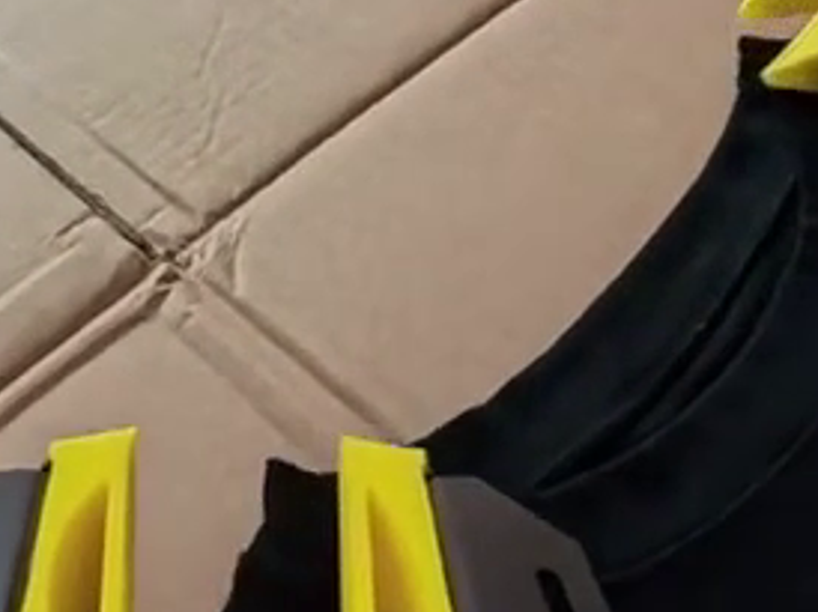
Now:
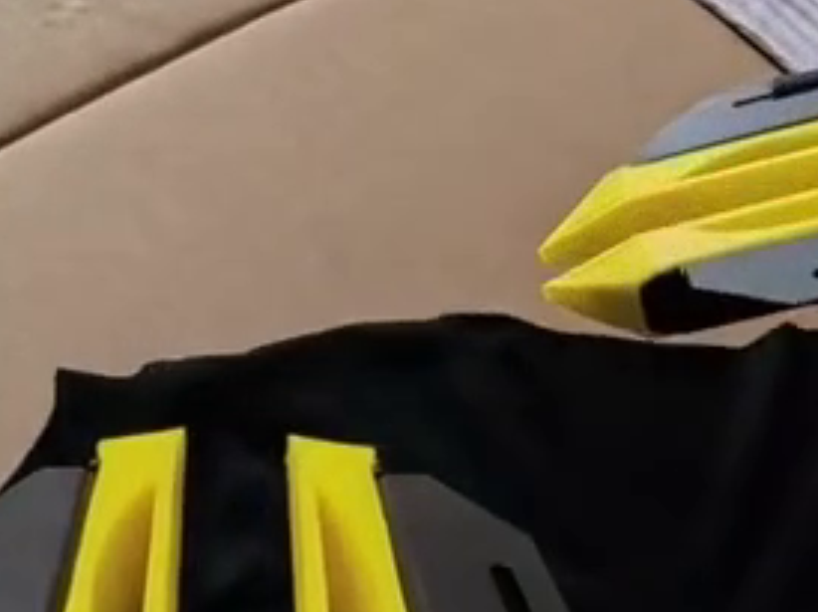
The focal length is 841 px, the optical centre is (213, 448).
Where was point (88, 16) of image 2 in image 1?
out of view
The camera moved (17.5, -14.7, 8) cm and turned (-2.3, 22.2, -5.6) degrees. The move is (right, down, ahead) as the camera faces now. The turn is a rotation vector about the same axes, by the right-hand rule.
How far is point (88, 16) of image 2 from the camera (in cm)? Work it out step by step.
Same point in image 1: out of view, so can't triangulate
Estimated depth ≈ 39.4 cm
